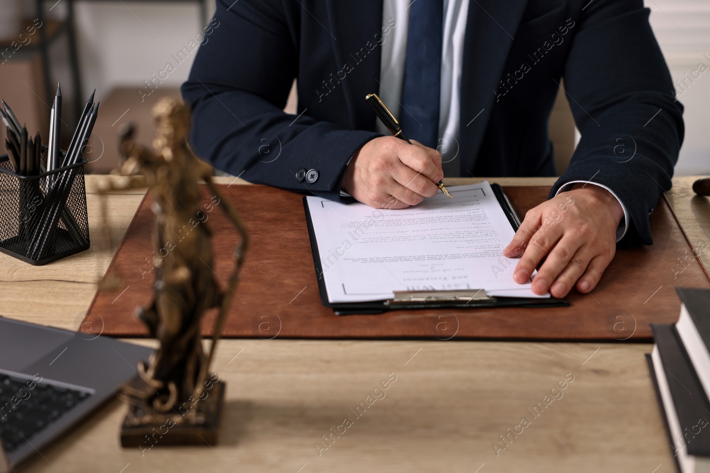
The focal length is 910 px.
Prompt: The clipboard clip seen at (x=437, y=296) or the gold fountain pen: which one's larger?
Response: The gold fountain pen.

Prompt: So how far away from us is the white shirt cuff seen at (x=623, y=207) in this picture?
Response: Approximately 94.4 centimeters.

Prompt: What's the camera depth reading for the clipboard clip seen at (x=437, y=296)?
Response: Approximately 83.9 centimeters.

